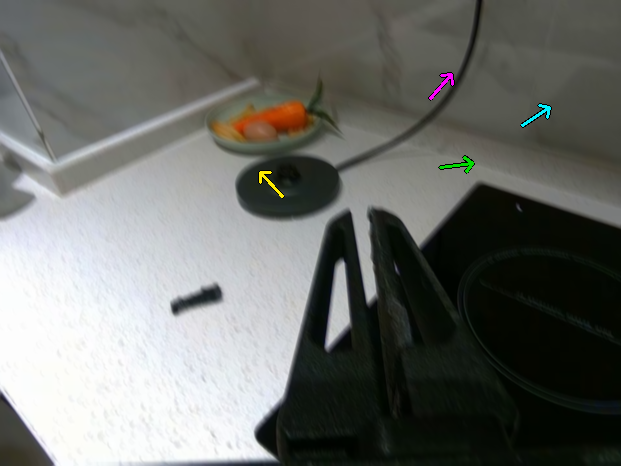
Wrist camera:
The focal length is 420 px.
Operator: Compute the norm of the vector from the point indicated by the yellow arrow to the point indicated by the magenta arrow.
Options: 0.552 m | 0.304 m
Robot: 0.304 m
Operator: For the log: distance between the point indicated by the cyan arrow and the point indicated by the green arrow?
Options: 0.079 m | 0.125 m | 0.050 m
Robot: 0.125 m
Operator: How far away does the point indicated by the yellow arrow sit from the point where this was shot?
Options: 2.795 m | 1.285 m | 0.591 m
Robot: 0.591 m
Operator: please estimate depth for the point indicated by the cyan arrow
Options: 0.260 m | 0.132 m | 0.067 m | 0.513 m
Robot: 0.513 m
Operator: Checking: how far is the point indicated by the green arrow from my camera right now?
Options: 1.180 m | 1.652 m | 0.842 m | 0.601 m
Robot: 0.601 m
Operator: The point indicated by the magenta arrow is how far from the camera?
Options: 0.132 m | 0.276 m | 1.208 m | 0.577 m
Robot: 0.577 m
